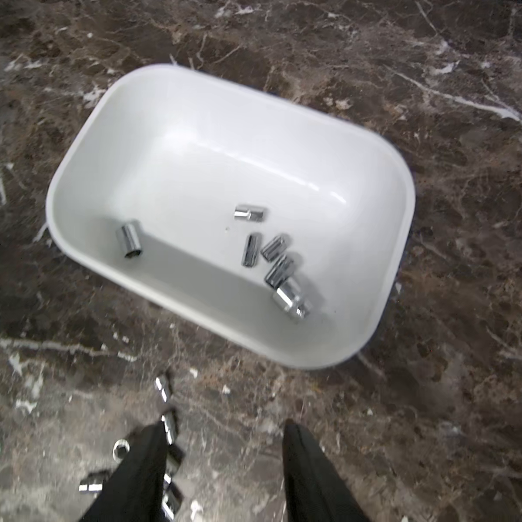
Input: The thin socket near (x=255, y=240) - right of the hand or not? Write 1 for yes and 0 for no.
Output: 1
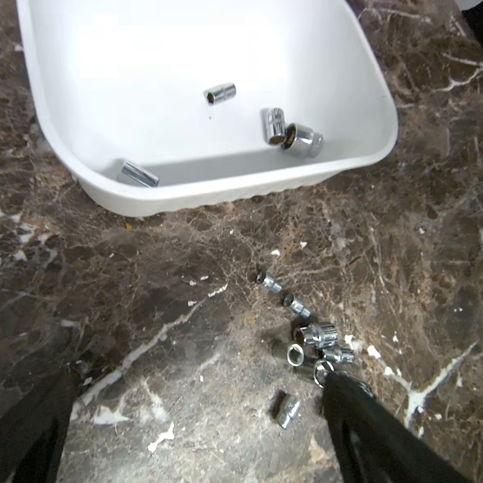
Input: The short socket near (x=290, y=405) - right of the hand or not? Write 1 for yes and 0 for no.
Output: 1
